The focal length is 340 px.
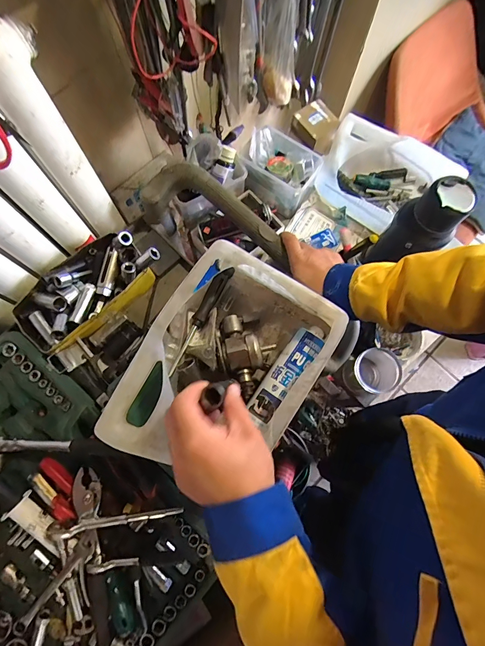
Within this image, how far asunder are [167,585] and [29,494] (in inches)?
9.92

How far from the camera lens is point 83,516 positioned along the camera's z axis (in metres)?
0.516

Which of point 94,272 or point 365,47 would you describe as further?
point 365,47

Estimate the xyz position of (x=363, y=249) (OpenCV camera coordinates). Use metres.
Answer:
(0.206, -0.126, 0.581)

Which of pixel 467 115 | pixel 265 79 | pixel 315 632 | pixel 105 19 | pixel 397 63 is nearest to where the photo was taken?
pixel 315 632

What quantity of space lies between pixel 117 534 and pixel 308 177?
0.741m

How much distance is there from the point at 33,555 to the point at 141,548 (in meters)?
0.170

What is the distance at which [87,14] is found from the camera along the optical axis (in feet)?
1.648

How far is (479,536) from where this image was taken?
186 millimetres

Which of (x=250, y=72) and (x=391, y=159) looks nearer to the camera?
(x=250, y=72)

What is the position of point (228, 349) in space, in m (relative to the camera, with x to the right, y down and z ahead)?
(-0.018, 0.035, 0.448)

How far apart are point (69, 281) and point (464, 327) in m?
0.609

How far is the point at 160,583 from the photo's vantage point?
519 mm

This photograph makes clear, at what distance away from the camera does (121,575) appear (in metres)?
0.510

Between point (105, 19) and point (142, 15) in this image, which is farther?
point (105, 19)

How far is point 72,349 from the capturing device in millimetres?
618

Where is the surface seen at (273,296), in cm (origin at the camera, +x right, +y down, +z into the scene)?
(4.5, -4.0, 50.7)

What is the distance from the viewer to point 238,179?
701 mm

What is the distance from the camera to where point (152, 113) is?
620 mm

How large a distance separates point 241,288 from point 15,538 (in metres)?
0.523

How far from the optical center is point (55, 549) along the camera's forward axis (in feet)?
1.642

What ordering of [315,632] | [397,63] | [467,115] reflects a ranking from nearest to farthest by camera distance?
[315,632]
[397,63]
[467,115]

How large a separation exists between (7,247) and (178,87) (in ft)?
1.271
